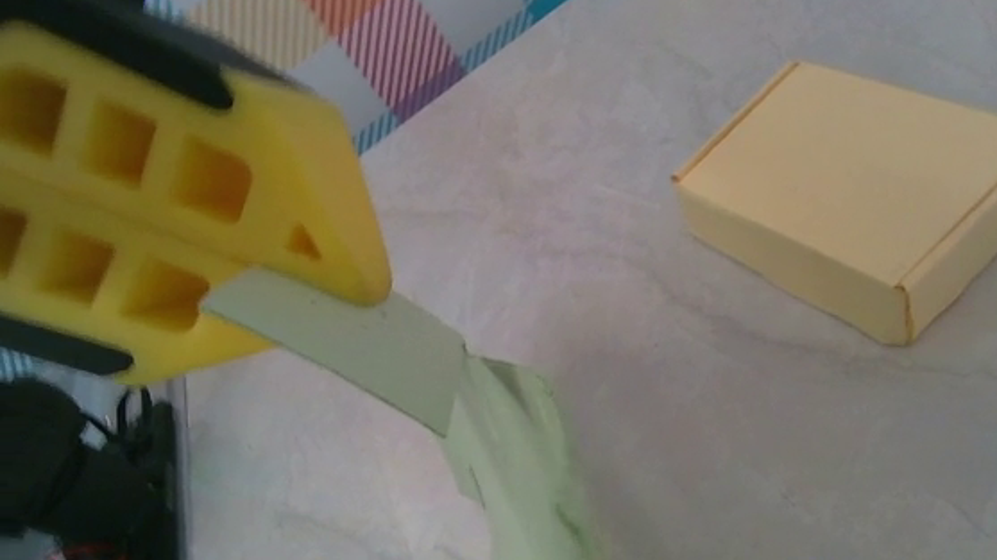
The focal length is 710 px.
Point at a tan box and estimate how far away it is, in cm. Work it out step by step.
Pixel: (869, 194)
Edges: (804, 297), (913, 92)
Span in the image = sqrt((913 - 804)^2 + (297 - 92)^2) = 232 px
Real span: about 11.5 cm
Distance from the camera = focal length * real span / span in the image = 710 * 11.5 / 232 = 35.2 cm
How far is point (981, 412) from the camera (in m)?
0.293
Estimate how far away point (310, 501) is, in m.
0.440
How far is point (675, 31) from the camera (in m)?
0.544
